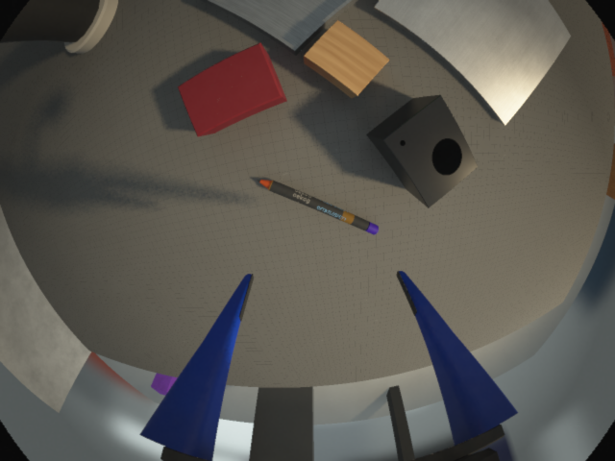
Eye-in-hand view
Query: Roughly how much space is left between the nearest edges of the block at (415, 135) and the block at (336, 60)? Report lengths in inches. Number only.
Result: 1.2
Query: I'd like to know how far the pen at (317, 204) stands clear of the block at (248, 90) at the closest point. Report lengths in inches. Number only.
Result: 2.1
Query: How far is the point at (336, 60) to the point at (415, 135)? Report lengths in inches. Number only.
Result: 3.0
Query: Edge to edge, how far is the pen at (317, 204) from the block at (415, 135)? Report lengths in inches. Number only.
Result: 1.7
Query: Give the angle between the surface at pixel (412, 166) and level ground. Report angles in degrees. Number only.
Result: 0
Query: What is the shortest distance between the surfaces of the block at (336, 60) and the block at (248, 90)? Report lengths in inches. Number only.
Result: 0.9
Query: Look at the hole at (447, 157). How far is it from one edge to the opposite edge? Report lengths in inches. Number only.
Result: 1.1
